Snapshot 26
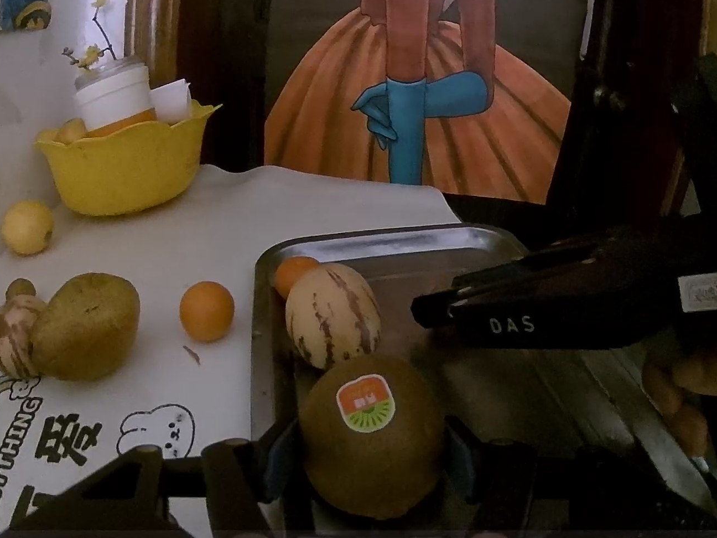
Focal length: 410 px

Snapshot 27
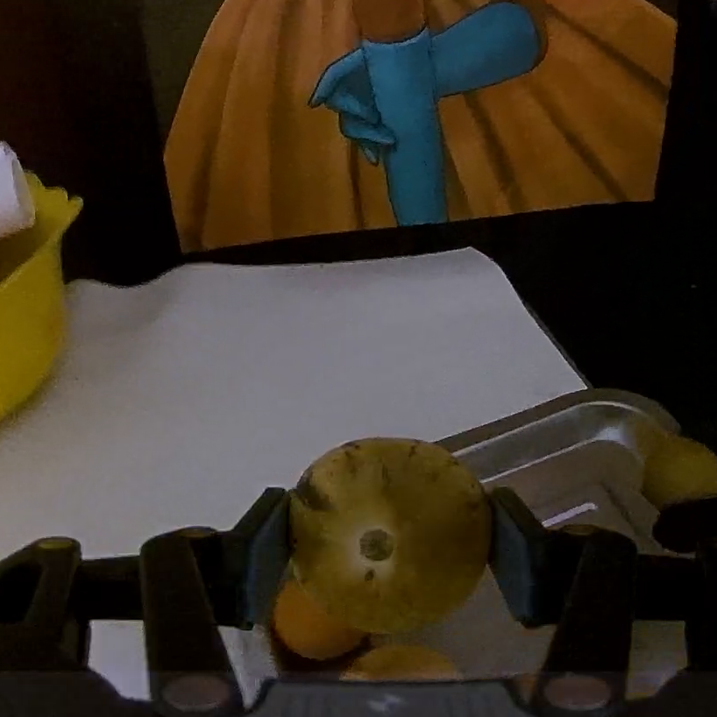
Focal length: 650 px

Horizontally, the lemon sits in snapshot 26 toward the left.
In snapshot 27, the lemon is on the right.
